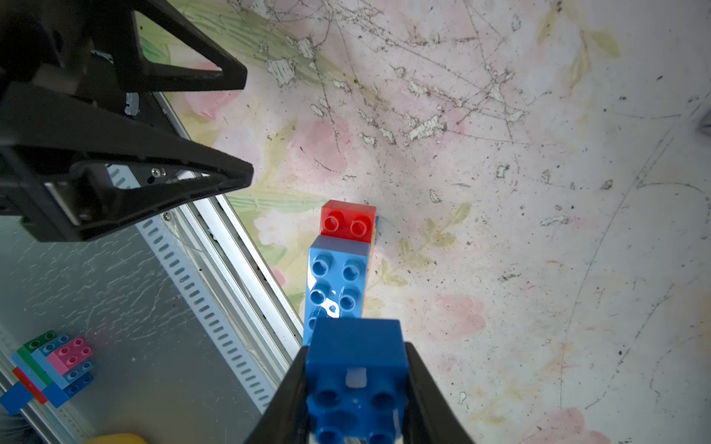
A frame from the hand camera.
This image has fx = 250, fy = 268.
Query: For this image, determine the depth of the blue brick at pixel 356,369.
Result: ~77 mm
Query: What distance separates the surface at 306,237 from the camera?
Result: ~281 mm
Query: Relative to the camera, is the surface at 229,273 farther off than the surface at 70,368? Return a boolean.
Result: false
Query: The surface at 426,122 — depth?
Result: ~232 mm
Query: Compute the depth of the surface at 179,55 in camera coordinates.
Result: ~254 mm
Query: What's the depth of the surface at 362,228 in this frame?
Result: ~146 mm
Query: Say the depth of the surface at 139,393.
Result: ~387 mm
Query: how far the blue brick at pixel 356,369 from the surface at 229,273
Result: ~281 mm
